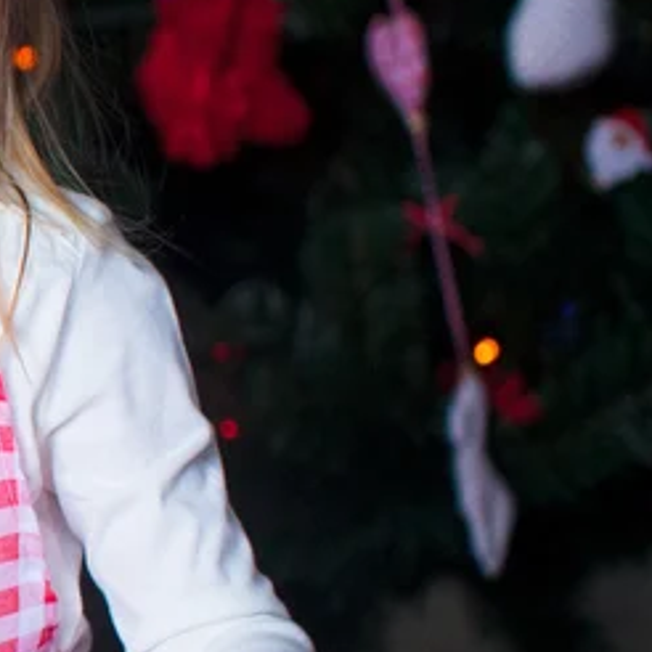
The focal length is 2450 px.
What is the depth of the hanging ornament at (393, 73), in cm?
247.9
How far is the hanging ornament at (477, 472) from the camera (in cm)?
255.7
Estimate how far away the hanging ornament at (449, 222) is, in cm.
256.8
